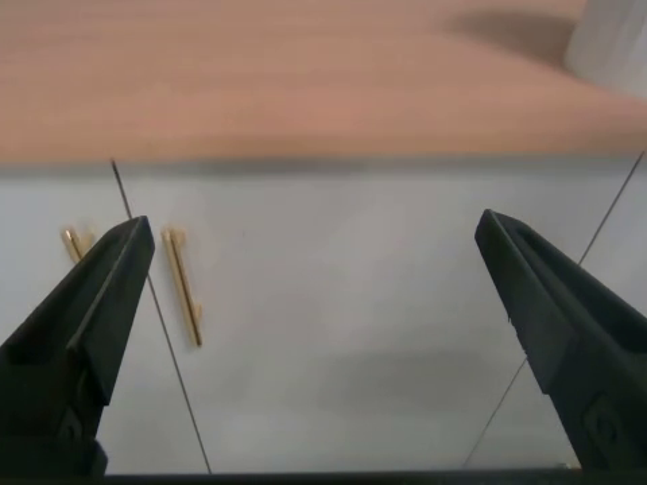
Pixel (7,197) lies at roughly 12.3 in from the camera.
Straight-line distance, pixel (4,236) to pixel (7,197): 1.8 in.
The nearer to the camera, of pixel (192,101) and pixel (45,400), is pixel (45,400).
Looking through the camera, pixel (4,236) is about 13.3 in away.
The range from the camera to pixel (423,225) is 14.8 in.
